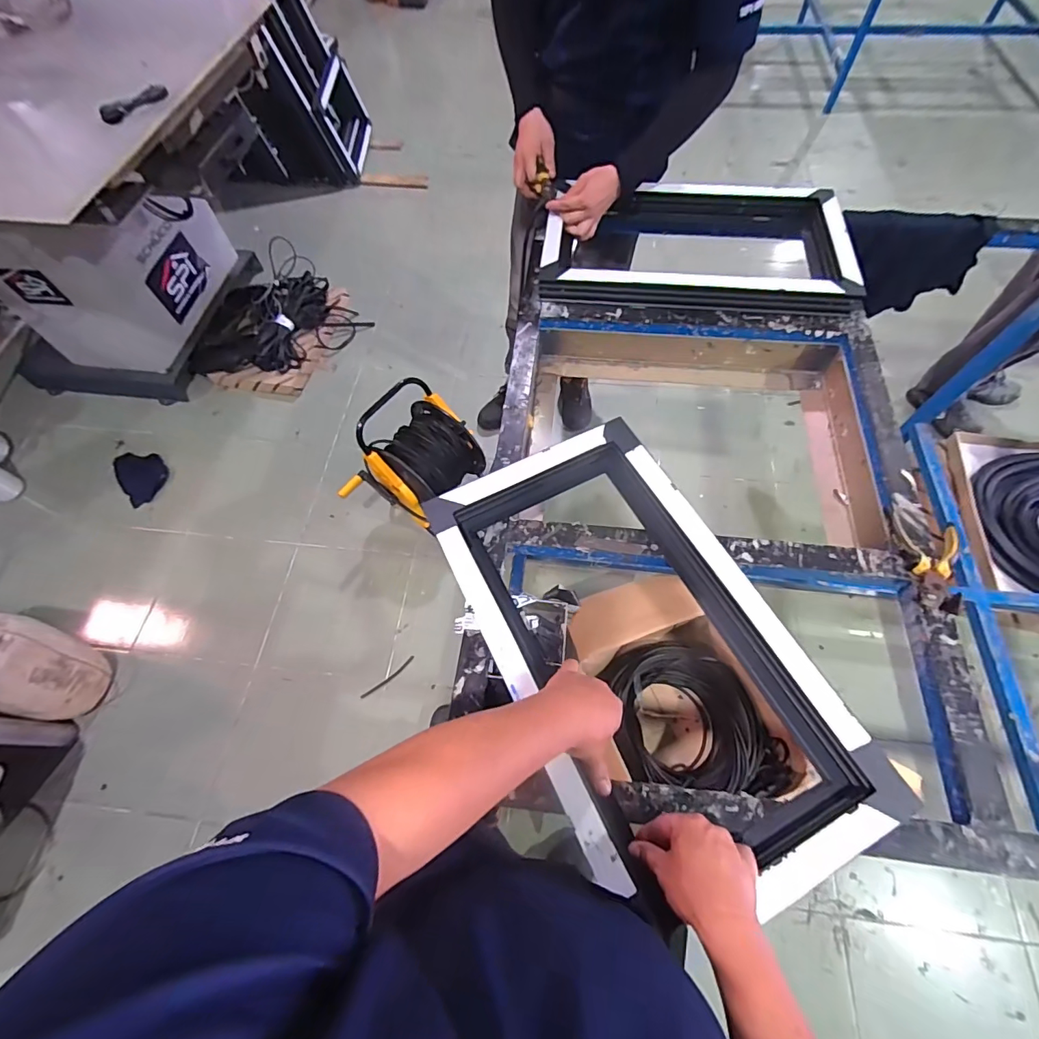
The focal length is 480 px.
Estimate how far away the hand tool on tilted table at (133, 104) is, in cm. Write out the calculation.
Edges: (100, 118), (168, 90)
Actual size parallel to the image plane ≈ 18.4 cm
Size in the image = √((168 - 100)² + (118 - 90)²) = 74 px
Depth = focal length × actual size / size in the image = 480 × 18.4 / 74 = 119.4 cm
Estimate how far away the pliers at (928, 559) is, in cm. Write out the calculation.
Edges: (906, 497), (939, 608)
Actual size parallel to the image plane ≈ 16.2 cm
Size in the image = √((939 - 906)² + (608 - 497)²) = 116 px
Depth = focal length × actual size / size in the image = 480 × 16.2 / 116 = 67.0 cm
